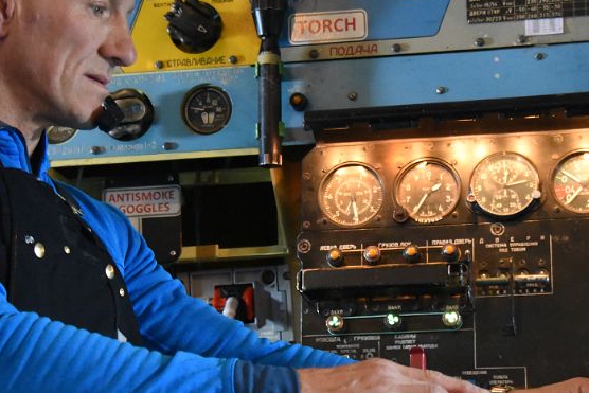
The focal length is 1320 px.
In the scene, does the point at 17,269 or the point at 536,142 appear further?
the point at 536,142

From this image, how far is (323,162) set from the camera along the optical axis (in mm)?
2723

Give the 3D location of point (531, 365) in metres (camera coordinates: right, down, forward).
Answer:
(0.45, 0.32, 2.51)

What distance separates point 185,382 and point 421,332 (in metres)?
1.13

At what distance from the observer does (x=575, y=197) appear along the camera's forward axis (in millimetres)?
2594

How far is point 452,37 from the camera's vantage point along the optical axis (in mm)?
2686

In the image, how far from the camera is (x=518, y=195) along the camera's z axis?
261cm

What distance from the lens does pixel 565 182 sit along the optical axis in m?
2.61

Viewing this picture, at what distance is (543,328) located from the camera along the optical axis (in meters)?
2.53

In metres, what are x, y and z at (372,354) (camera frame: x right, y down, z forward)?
(0.15, 0.31, 2.60)

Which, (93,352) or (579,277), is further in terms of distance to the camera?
(579,277)

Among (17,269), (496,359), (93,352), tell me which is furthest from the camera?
(496,359)

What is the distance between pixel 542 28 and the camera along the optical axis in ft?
8.67

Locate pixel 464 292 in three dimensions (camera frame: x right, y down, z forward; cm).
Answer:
(33, 19, 258)

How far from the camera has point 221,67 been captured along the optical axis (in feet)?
9.18

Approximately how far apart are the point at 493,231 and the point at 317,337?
41cm

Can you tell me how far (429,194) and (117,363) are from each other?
126cm

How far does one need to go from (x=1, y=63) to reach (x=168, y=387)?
74 cm

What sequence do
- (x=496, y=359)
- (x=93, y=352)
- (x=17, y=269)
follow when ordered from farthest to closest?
(x=496, y=359), (x=17, y=269), (x=93, y=352)

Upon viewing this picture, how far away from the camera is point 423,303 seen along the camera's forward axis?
8.53ft

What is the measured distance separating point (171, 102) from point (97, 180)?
0.92 feet

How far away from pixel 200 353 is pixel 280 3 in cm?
84

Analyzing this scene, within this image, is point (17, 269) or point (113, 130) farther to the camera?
point (113, 130)
